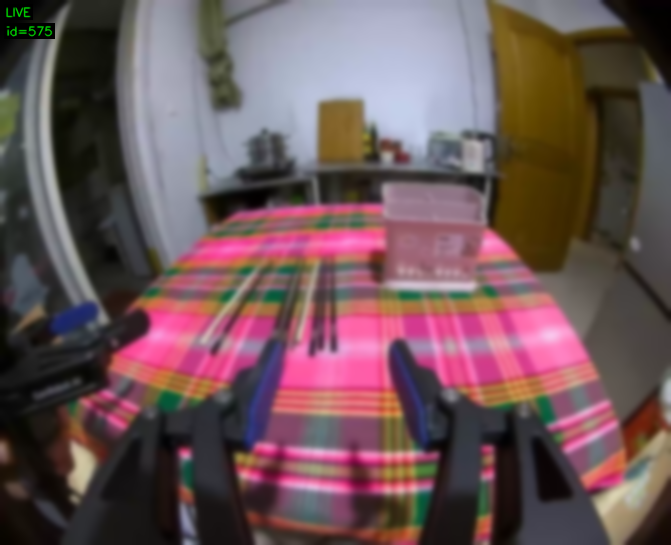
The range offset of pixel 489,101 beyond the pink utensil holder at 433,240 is 93.4 centimeters.
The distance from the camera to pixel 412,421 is 7.3 centimeters.
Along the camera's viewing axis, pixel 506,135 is 110.1 centimeters out.
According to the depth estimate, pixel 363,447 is 18.8 centimeters from the camera.
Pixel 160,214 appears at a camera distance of 116.8 centimeters.
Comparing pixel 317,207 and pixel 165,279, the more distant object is pixel 317,207.
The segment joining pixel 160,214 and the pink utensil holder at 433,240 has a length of 142.1 centimeters.
